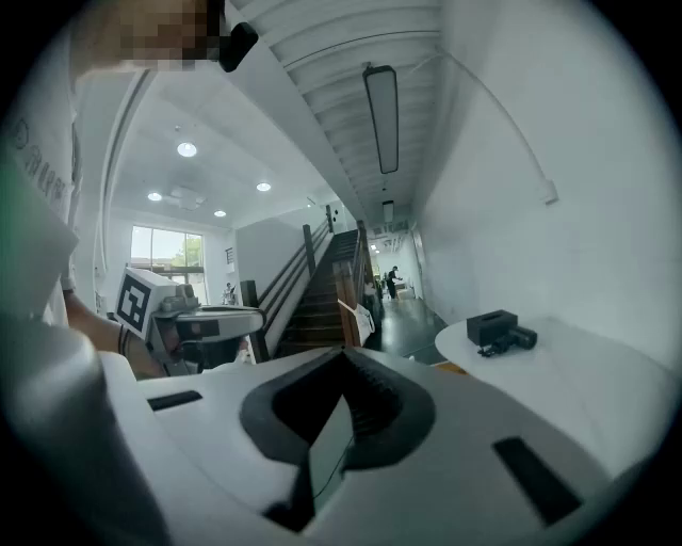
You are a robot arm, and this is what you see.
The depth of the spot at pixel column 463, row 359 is 0.48 metres.
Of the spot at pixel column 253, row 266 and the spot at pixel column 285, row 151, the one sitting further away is the spot at pixel column 285, row 151.
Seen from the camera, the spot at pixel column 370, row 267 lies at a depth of 3.54 metres.
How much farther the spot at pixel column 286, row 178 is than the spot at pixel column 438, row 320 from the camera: 2.64 metres.
